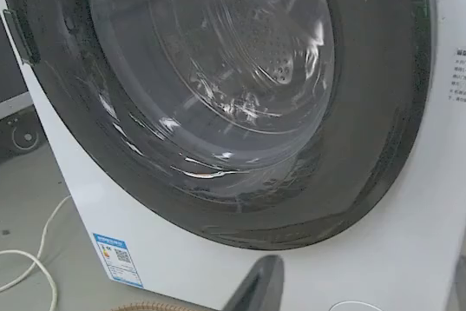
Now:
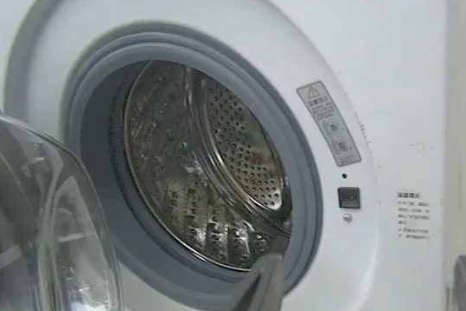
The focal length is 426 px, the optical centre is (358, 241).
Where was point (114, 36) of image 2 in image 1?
out of view
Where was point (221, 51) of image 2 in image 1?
out of view
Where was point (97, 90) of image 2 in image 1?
out of view
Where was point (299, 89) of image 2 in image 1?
out of view
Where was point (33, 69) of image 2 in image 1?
out of view
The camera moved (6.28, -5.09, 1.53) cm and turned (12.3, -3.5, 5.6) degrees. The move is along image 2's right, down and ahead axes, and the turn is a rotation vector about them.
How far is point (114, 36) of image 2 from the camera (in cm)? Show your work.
In image 1: out of view, so can't triangulate
Depth by eye: about 42.5 cm
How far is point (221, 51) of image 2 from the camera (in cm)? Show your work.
In image 1: out of view, so can't triangulate
Depth by eye: about 39.5 cm
